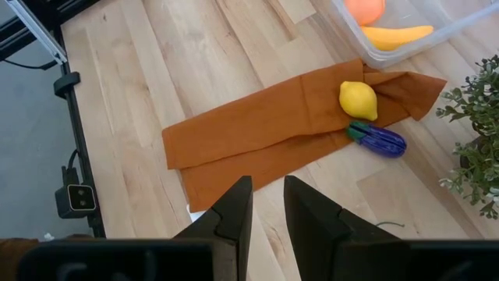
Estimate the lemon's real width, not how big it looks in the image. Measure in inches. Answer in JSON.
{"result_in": 1.8}
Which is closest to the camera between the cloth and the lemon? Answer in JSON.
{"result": "lemon"}
